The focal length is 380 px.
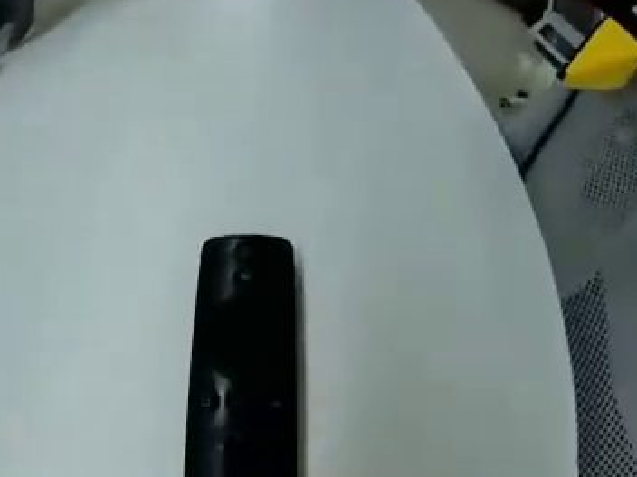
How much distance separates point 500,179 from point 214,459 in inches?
8.96

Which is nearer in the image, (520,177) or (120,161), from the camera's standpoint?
(120,161)

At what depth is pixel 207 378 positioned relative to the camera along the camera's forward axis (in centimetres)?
11.0

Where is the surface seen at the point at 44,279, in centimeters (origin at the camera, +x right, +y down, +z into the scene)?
(-12.3, 1.3, 14.1)

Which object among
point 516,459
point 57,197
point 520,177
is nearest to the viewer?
point 516,459

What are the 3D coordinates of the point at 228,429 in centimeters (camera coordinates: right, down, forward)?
(-2.6, 5.7, 10.2)

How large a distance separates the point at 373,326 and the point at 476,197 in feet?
0.36

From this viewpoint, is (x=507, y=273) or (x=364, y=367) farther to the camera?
(x=507, y=273)

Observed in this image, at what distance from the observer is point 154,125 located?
207 millimetres

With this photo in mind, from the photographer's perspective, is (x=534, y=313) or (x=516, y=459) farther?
(x=534, y=313)

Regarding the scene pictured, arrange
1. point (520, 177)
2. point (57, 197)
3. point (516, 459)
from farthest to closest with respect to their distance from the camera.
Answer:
point (520, 177) > point (57, 197) > point (516, 459)

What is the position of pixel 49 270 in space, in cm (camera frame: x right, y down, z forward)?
(-12.2, 0.9, 14.4)

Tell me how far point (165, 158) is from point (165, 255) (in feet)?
0.21

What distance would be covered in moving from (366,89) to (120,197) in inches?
7.03

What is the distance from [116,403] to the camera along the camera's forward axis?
119 millimetres

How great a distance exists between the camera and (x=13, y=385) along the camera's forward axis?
11.2 centimetres

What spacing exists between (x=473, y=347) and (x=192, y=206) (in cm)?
14.5

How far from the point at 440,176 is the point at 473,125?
3.06 inches

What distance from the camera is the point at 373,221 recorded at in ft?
0.61

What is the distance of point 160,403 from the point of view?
0.12 meters

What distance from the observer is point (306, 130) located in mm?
219

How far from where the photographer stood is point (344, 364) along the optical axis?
14.4 centimetres

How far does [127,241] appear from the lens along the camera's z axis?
15.9cm
